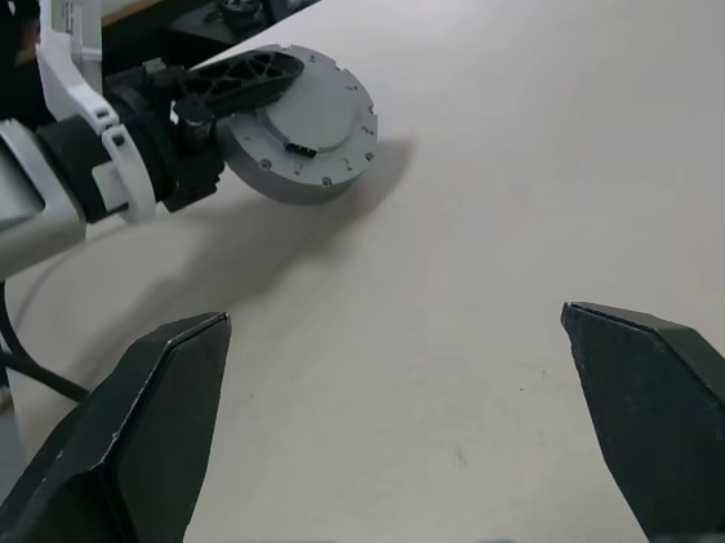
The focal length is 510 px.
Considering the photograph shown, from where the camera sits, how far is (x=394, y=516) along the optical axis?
0.168 m

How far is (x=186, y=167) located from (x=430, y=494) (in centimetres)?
17.2

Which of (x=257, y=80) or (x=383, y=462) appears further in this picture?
(x=257, y=80)

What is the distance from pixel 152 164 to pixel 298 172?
0.231ft

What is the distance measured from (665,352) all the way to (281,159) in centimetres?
20.8

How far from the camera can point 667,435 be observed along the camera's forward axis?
0.244ft

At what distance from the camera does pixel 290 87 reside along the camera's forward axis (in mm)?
265

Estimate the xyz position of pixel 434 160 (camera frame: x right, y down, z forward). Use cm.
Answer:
(4.4, -6.9, 31.8)

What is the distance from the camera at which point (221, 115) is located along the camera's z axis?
0.760 ft

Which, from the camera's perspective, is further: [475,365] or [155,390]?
[475,365]

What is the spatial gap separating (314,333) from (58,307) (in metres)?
0.175

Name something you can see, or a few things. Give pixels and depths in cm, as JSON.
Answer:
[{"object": "motor housing", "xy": [299, 118], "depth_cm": 26.2}]

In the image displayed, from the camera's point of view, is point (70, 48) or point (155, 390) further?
point (70, 48)

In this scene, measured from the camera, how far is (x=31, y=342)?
0.926 ft

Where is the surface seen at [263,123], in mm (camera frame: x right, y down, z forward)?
(-50, -75, 254)

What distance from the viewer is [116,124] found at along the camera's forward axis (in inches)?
8.42

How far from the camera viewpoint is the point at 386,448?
0.610ft

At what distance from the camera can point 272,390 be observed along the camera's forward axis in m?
0.218
